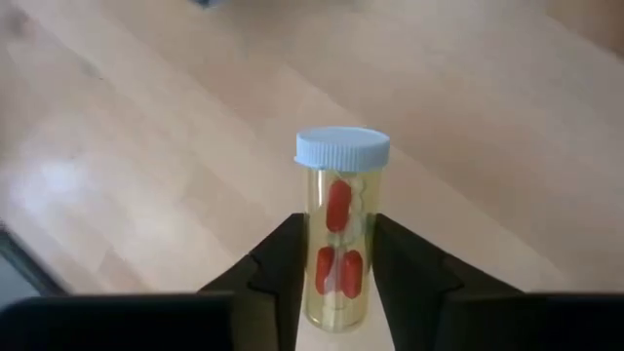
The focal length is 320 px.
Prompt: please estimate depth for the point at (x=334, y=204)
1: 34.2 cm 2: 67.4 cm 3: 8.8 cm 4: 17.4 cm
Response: 3

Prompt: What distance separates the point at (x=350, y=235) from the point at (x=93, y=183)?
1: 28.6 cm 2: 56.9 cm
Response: 1

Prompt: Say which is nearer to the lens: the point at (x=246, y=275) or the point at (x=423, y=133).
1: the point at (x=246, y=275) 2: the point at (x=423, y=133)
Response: 1

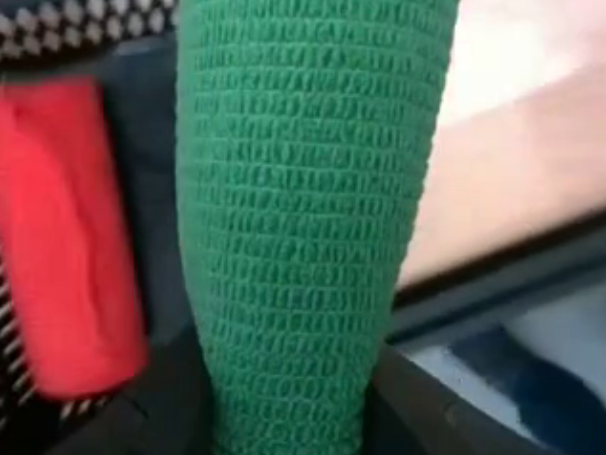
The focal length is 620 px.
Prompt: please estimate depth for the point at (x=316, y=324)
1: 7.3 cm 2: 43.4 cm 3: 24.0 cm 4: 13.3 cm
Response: 1

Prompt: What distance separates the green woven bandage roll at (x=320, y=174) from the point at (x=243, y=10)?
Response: 2.0 cm.

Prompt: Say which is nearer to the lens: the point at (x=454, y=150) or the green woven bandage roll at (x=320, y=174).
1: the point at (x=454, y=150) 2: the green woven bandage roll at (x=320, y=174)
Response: 2

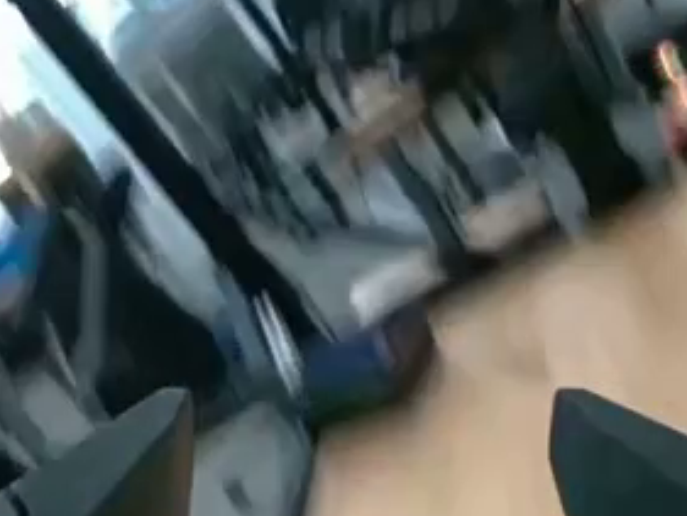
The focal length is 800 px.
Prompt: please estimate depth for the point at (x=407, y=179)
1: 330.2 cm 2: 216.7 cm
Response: 2

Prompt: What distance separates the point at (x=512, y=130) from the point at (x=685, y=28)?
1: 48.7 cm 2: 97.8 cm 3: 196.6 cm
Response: 3

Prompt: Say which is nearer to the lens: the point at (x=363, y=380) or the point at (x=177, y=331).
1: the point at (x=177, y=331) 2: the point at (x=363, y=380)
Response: 2

